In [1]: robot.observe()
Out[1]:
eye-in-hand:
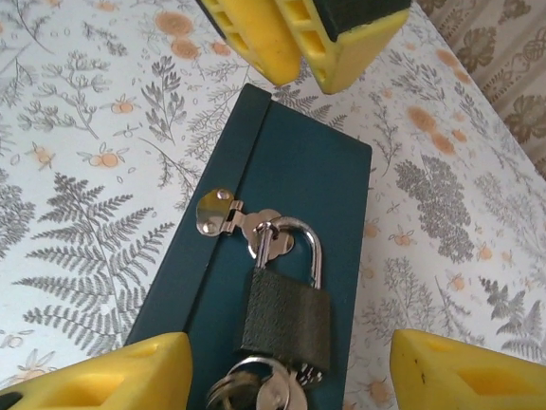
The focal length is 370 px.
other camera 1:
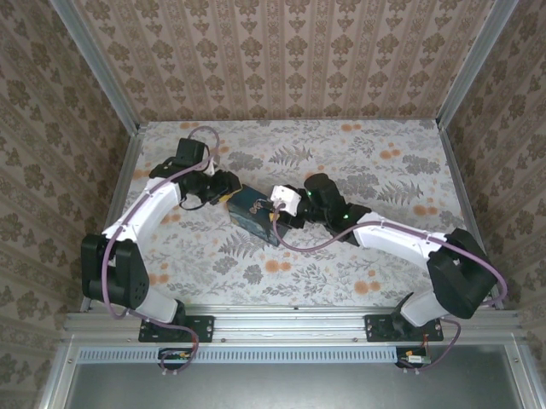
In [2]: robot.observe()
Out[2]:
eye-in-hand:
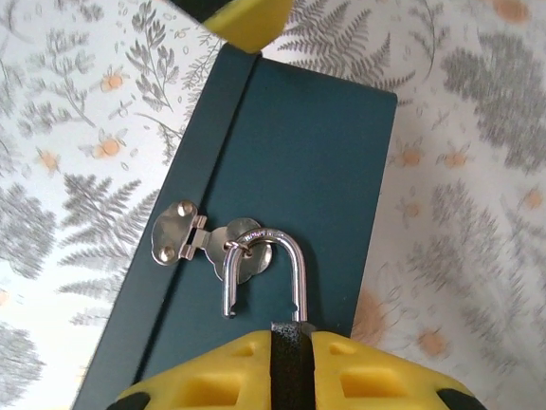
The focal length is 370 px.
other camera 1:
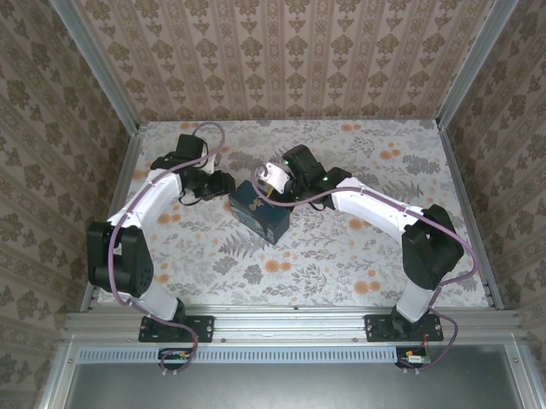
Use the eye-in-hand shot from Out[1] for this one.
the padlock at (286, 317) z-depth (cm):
11.6
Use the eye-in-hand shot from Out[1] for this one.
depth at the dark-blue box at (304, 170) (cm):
17.4
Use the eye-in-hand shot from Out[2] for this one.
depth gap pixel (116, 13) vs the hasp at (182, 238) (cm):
19.7
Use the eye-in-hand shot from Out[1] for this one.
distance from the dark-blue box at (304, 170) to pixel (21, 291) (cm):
18.6
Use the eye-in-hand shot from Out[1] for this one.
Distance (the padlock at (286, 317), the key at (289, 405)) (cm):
2.5
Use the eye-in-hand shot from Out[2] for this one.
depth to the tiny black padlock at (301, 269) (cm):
11.5
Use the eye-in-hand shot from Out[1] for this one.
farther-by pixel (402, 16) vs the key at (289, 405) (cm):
2.1
